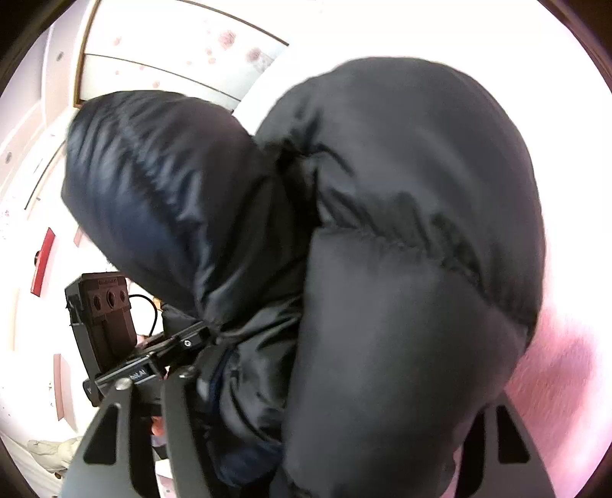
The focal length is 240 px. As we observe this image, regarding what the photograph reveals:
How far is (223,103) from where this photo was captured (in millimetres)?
1737

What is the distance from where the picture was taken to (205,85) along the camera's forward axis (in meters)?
1.516

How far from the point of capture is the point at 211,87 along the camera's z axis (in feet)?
5.076

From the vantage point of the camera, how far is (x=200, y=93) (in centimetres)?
158.6

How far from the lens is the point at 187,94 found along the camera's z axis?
1.558 meters
